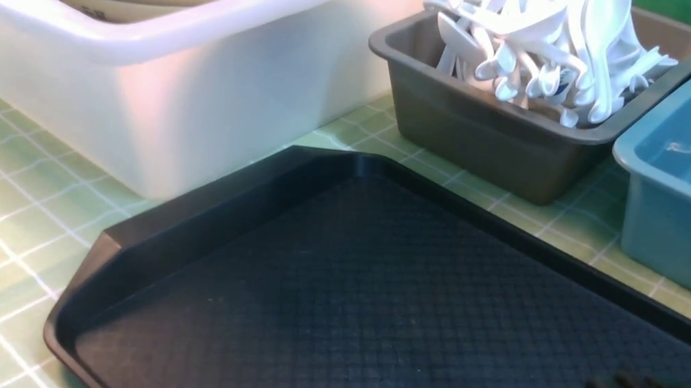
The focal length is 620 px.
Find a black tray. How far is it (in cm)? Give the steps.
Location: (361, 308)
Opposite edges: (47, 320), (689, 320)
Apparent span = 689 - 47 = 642 px
Real span ≈ 40.6 cm
Depth = focal length × real span / apparent span = 620 × 40.6 / 642 = 39.2 cm
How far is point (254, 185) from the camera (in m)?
0.464
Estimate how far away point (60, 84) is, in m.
0.453
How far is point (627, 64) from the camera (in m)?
0.508
